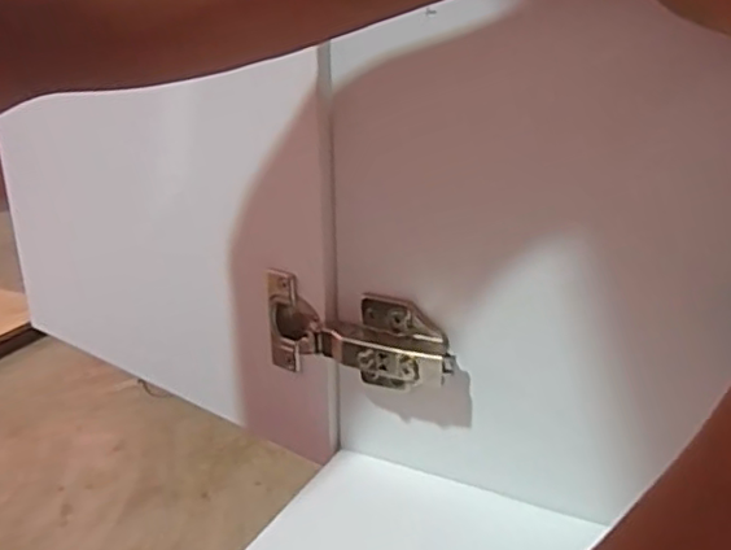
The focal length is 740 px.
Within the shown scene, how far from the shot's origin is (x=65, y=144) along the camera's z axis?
550 millimetres

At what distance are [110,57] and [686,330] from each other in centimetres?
27.4

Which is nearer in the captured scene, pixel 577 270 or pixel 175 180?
pixel 577 270

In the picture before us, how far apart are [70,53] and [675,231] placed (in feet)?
0.866

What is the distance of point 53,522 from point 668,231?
108.7cm

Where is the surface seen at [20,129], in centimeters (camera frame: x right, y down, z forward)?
(-25.3, -10.7, 53.8)

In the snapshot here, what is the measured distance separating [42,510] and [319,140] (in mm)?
1009

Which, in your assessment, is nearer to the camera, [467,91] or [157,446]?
[467,91]

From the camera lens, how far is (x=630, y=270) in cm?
34.8

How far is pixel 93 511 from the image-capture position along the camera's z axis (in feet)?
3.792

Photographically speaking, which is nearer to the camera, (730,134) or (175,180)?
(730,134)

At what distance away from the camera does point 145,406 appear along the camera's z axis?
1.458m

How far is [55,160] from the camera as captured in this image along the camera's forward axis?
554 millimetres

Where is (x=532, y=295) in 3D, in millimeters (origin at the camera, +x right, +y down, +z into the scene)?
(83, 10, 368)

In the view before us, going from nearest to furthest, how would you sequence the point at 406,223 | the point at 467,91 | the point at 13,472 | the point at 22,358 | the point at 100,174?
the point at 467,91, the point at 406,223, the point at 100,174, the point at 13,472, the point at 22,358

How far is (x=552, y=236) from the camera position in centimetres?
35.6

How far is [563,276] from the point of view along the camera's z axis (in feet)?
1.181

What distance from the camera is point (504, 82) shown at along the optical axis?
1.112ft

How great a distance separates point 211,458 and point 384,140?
1.014 metres

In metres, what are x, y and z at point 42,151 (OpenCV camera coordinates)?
(-0.241, -0.092, 0.549)

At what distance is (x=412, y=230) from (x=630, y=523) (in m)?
0.212

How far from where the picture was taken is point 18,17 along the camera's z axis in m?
0.258

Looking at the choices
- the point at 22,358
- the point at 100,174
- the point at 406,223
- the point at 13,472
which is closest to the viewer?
the point at 406,223
